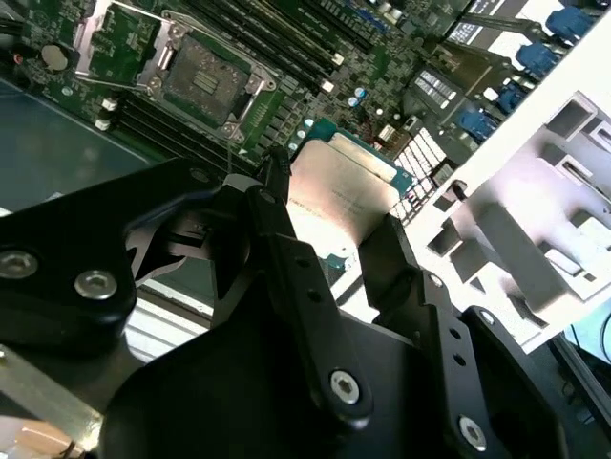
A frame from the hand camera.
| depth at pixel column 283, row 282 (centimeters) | 8 |
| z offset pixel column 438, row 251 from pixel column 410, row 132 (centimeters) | 7 |
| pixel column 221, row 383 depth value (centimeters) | 6 |
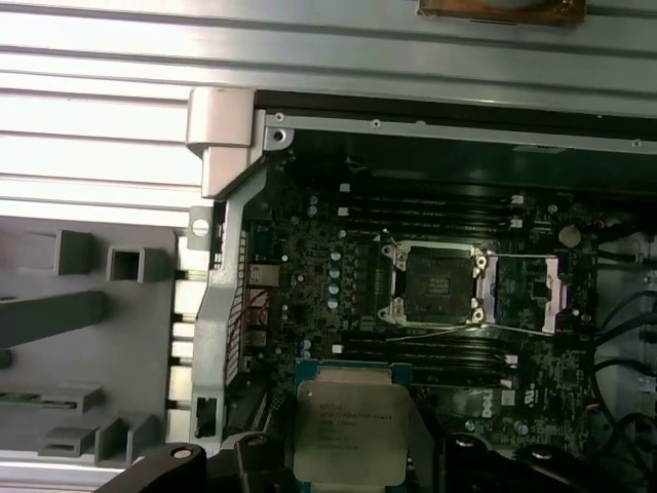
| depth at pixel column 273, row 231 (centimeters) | 36 |
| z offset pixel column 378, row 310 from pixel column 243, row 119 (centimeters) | 15 |
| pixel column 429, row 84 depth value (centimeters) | 38 |
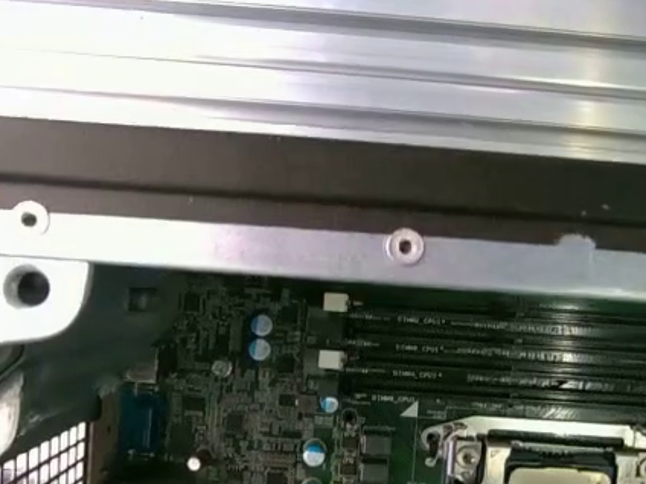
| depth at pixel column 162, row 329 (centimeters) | 17 |
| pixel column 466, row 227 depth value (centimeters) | 8 |
